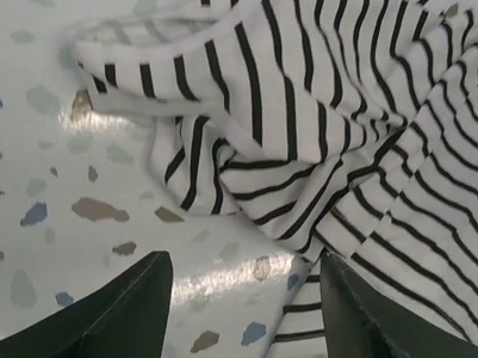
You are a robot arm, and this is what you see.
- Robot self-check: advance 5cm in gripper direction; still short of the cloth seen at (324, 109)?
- Yep
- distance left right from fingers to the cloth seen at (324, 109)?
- Right 3.8cm
